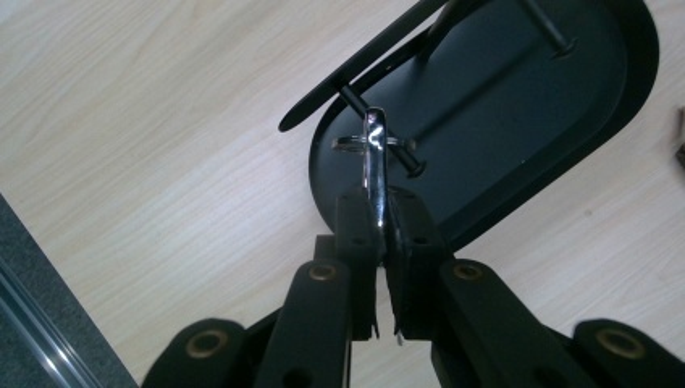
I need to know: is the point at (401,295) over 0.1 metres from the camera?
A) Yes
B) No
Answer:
B
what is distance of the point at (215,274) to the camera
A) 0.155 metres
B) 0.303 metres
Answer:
B
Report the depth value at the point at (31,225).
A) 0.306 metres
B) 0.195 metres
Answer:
A
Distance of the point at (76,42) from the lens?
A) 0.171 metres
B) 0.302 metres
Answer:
B
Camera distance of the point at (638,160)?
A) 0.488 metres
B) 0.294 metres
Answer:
B
